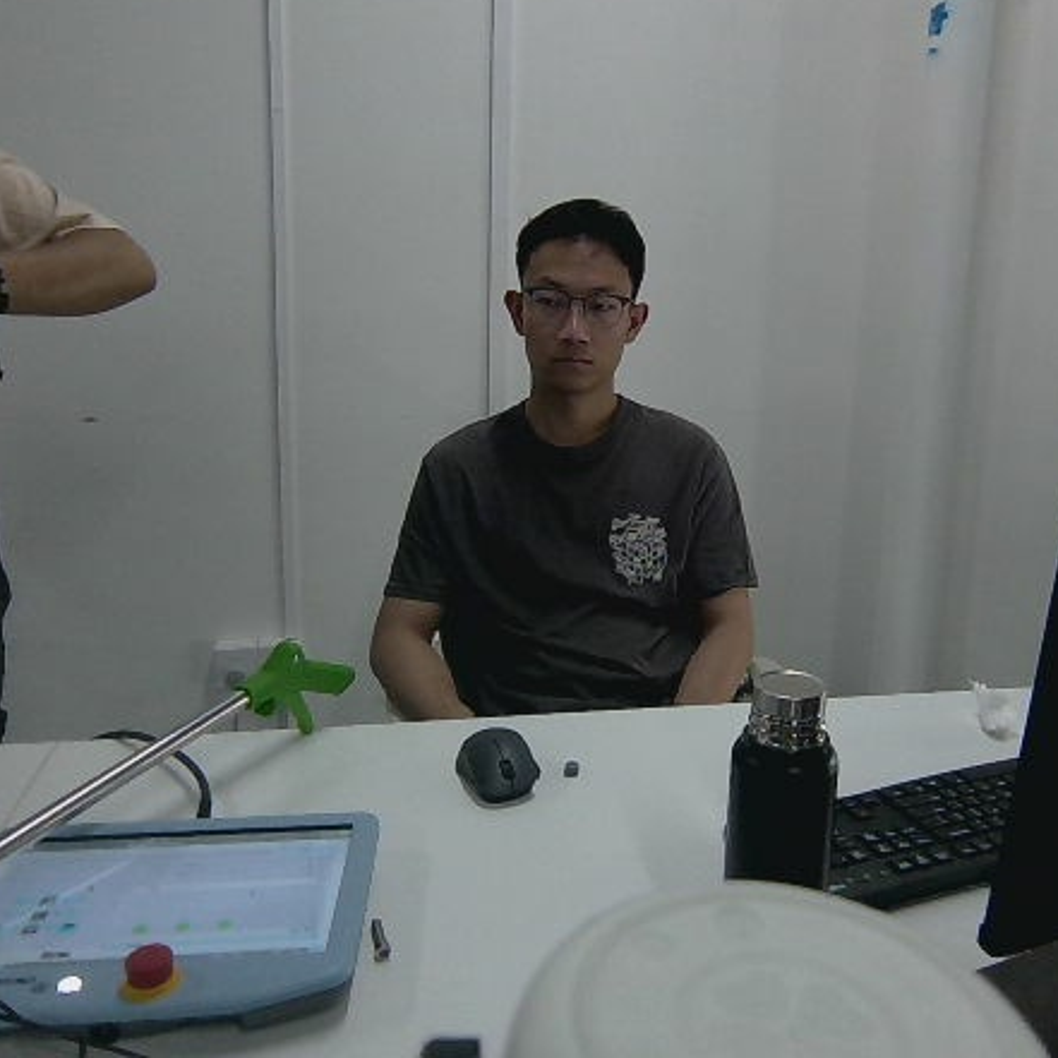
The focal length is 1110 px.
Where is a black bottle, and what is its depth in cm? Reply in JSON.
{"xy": [783, 783], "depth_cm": 70.6}
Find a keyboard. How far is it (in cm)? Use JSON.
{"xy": [915, 840], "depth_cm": 92.8}
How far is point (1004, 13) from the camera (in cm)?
203.5
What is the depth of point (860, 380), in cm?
250.2
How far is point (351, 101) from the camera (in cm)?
214.8
